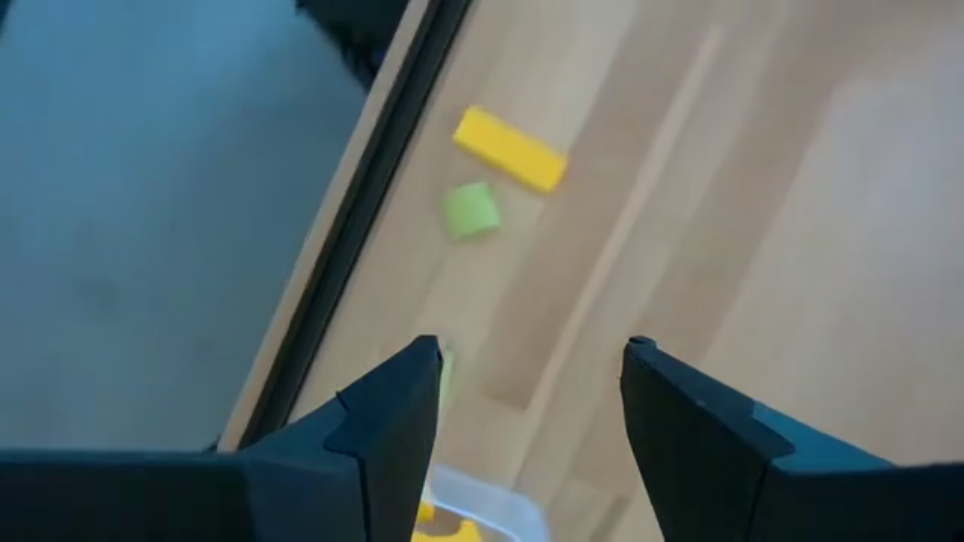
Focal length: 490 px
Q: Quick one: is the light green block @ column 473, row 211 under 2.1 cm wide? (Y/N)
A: N
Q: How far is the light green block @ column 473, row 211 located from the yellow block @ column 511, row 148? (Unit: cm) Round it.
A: around 5 cm
